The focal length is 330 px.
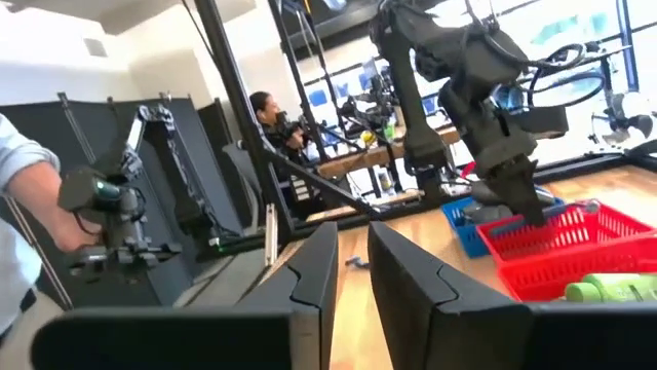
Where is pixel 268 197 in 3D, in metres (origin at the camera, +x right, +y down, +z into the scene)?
(-0.137, 0.029, 0.788)

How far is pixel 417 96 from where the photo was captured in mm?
674

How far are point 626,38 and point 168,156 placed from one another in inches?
160.93

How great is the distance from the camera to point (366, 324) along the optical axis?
0.423 metres

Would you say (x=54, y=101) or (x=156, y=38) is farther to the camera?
(x=156, y=38)

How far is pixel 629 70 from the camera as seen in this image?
3.111 m

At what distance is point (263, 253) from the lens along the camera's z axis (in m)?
0.833

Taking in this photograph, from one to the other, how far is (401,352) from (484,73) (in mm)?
377

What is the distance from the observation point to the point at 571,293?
0.965 feet

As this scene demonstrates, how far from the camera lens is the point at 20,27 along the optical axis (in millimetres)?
2582

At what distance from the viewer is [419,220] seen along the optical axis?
0.675 m

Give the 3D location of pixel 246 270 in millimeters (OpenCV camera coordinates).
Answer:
(-192, 206, 806)

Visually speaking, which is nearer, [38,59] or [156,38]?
[38,59]

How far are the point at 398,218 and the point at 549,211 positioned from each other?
317 mm

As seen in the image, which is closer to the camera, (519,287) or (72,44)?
(519,287)

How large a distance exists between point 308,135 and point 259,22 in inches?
76.68

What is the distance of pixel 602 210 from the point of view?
0.415m
